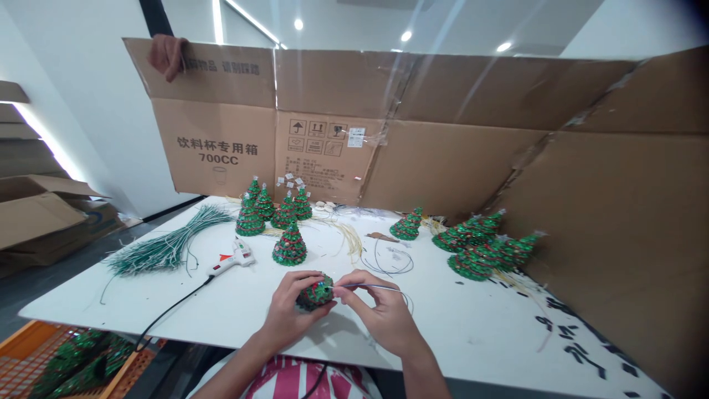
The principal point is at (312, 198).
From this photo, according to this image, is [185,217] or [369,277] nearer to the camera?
[369,277]

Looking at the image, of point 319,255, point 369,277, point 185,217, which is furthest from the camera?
point 185,217

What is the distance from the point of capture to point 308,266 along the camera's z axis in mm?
489

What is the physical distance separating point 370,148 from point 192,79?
66.1cm

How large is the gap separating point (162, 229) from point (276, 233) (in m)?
0.357

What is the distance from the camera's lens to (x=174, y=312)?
1.125 feet

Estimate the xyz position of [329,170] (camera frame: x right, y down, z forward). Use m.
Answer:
(0.066, -0.145, 0.686)

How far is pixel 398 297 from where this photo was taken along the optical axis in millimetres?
223

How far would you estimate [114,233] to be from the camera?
4.857 ft

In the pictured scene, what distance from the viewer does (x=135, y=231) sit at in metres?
1.473

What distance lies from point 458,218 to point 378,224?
36.0 centimetres

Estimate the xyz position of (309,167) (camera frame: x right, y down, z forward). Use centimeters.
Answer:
(-1.3, -16.5, 69.8)

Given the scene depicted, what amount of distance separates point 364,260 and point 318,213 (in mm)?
312

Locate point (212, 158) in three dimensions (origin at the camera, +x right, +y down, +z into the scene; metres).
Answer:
(-0.420, -0.219, 0.726)

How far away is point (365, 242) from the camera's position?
24.32 inches

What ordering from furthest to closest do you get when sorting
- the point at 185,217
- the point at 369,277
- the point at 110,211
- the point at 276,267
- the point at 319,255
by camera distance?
1. the point at 110,211
2. the point at 185,217
3. the point at 319,255
4. the point at 276,267
5. the point at 369,277

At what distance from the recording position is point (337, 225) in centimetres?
70.1

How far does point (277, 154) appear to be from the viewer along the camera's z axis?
2.321 feet

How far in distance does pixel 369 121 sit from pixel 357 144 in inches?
3.93

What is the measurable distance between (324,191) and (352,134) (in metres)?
0.300

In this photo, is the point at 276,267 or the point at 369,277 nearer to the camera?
the point at 369,277

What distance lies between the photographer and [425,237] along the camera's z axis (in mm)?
689

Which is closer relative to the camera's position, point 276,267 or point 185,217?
point 276,267
